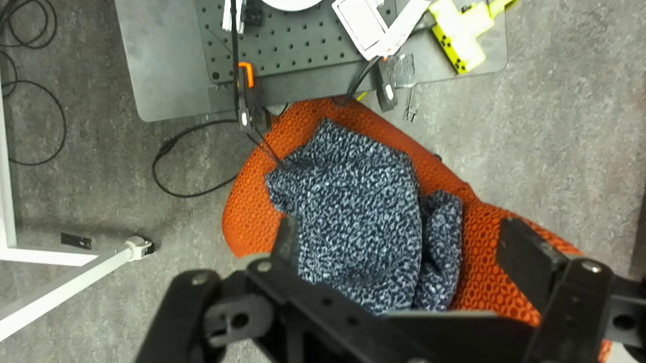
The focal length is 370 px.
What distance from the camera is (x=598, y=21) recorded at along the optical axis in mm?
1207

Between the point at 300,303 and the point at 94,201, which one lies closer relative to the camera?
the point at 300,303

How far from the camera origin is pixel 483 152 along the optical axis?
131.2cm

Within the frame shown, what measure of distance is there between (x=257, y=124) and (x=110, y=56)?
113.6 cm

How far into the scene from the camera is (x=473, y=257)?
59.0 centimetres

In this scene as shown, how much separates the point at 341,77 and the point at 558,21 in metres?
1.031

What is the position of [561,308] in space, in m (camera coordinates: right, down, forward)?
(0.056, 0.030, 0.088)

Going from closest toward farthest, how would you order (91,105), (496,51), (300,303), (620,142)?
(300,303) → (496,51) → (620,142) → (91,105)

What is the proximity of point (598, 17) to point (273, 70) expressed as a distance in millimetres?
1203

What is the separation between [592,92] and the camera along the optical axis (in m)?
1.244

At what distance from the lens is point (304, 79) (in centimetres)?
60.8

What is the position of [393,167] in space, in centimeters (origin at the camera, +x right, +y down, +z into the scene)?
(13.4, -2.9, 70.9)

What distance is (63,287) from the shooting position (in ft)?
3.762

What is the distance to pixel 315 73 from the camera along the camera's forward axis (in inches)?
23.77

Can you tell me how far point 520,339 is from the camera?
0.086 m

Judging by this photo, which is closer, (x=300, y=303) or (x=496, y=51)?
(x=300, y=303)

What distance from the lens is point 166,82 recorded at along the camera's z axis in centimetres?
63.1

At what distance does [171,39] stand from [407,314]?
2.123 ft

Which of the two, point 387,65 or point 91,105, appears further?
point 91,105

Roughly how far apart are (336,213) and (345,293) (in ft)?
0.501

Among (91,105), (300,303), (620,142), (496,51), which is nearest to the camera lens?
(300,303)

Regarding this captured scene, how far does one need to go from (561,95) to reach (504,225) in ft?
4.462

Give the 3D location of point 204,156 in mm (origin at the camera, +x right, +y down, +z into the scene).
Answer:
(-472, -104, 1472)
